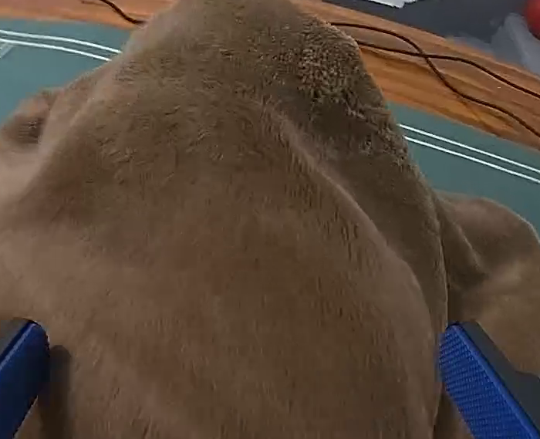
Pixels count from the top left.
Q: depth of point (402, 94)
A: It's 43.1 centimetres away.
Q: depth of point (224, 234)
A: It's 11.5 centimetres away.
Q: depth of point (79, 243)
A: It's 12.1 centimetres away.
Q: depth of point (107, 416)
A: It's 10.3 centimetres away.
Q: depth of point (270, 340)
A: It's 10.6 centimetres away.
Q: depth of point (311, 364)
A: It's 10.5 centimetres away.
